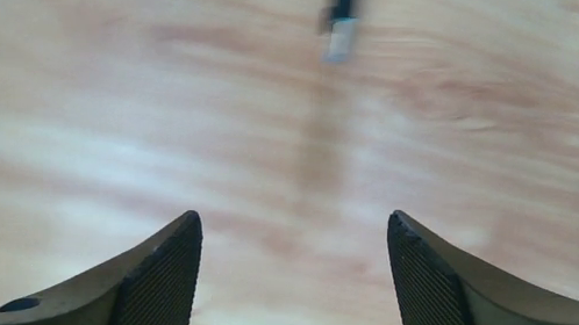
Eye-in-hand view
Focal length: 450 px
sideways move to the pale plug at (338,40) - 23 millimetres to the right
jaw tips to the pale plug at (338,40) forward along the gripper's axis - 123 millimetres
